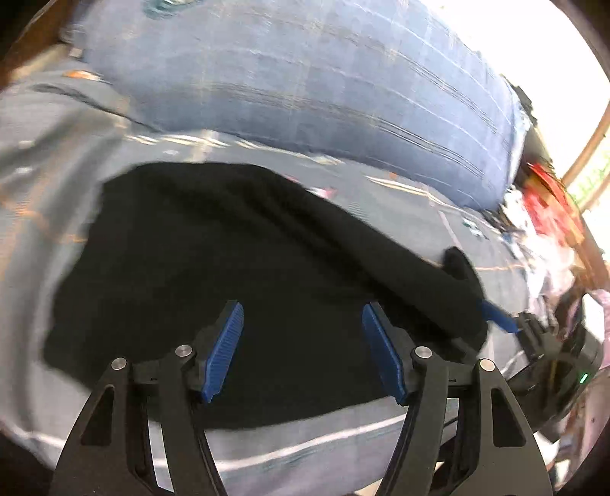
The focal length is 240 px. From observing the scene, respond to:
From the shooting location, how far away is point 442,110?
38.2 cm

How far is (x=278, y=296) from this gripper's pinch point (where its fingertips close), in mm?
72

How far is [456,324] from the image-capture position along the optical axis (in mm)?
199

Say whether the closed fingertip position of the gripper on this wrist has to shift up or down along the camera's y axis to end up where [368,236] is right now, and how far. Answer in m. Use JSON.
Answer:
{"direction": "up", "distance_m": 0.049}

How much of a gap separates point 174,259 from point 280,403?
149 mm

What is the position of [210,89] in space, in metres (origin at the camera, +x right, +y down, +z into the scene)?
(-0.145, -0.254, 0.289)

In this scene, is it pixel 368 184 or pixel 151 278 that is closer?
pixel 151 278

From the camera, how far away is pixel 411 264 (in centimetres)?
22.4

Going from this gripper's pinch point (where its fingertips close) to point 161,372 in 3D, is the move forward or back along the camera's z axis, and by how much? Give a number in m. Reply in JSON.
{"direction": "back", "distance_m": 0.070}

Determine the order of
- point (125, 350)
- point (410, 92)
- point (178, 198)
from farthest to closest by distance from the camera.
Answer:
point (410, 92) → point (178, 198) → point (125, 350)

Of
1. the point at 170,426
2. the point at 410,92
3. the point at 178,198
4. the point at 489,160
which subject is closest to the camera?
the point at 170,426

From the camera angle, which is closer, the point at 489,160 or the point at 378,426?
the point at 378,426

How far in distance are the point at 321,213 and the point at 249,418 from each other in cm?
19.9

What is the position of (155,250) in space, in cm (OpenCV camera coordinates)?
(-13.5, 0.0, 18.7)

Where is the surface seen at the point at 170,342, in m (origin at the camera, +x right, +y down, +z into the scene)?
(-0.099, 0.069, 0.147)

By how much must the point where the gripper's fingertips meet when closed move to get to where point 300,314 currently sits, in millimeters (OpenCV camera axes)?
(-1, 20, 65)

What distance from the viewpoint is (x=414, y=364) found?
0.232ft

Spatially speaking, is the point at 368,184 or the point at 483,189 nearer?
the point at 368,184

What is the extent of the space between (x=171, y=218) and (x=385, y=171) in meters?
0.410

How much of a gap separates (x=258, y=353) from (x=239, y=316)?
3.12 inches

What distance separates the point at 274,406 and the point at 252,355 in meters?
0.044

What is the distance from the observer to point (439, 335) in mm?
205

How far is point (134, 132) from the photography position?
0.271 m

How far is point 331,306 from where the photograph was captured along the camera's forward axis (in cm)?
20.9

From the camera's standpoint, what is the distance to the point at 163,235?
0.648 feet

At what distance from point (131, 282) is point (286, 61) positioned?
370 mm

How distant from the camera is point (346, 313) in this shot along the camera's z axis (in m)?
0.209
